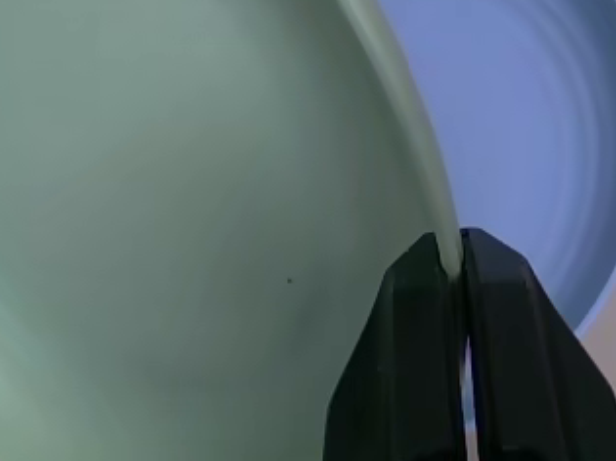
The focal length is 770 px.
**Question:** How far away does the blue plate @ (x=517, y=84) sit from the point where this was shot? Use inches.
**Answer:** ~8.8 inches

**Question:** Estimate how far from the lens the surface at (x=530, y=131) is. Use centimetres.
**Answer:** ~21.9 centimetres

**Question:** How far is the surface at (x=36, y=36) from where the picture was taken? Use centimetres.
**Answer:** ~15.5 centimetres

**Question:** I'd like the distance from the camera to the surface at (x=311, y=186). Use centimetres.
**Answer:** ~13.9 centimetres

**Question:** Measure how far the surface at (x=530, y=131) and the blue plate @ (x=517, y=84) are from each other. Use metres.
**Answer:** ~0.016 metres

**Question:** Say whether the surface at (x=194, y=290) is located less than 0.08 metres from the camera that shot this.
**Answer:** no

